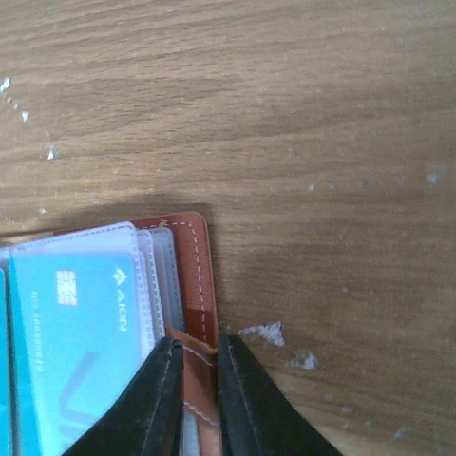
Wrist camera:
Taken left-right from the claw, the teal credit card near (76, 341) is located 0.04 meters to the left.
